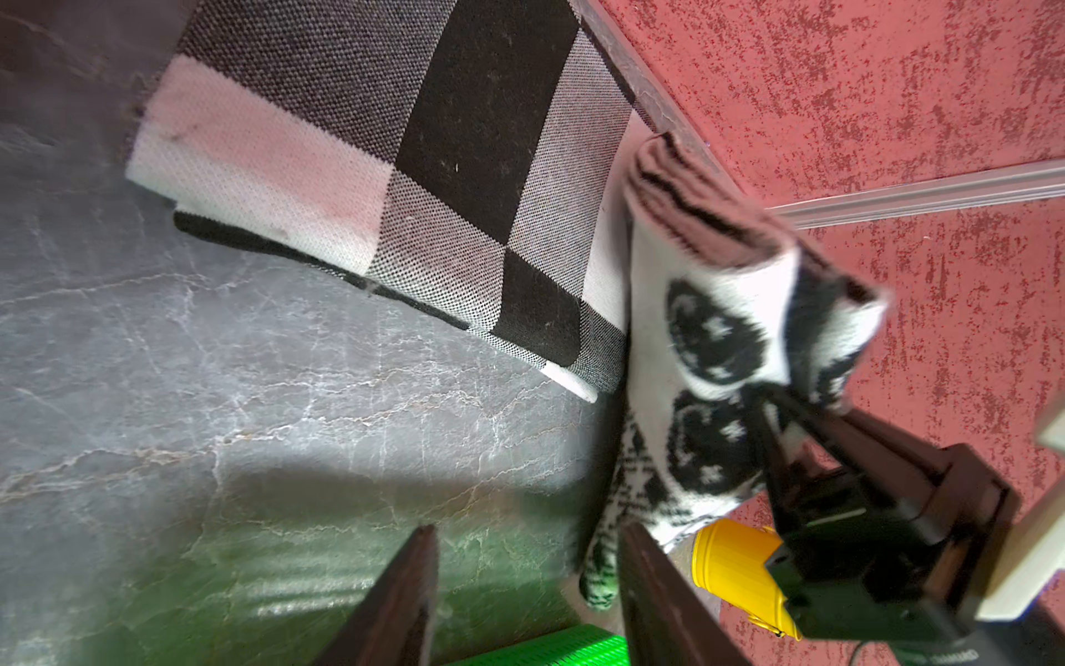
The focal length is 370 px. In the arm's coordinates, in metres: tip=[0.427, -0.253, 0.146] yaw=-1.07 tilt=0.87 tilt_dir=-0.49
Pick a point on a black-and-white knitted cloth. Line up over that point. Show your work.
Black-and-white knitted cloth: at (749, 311)
Where the gripper would land: (345, 429)
Error right in the picture ≈ 0.156 m
Error up in the picture ≈ 0.055 m
Picture right, in the arm's axes = (cos(yaw), sin(yaw)) = (cos(-1.07), sin(-1.07)) = (0.480, -0.877)
Picture up, in the arm's axes = (-sin(yaw), cos(yaw)) = (0.877, 0.480)
Move = error right × picture right + error up × picture up = 0.156 × (0.480, -0.877) + 0.055 × (0.877, 0.480) = (0.123, -0.110) m
Target = tip + move = (0.427, -0.253) + (0.123, -0.110) = (0.550, -0.363) m
Distance to move = √(0.123² + (-0.110)²) = 0.165 m
Lined up already (within 0.02 m)? 0.165 ≥ 0.02, so no
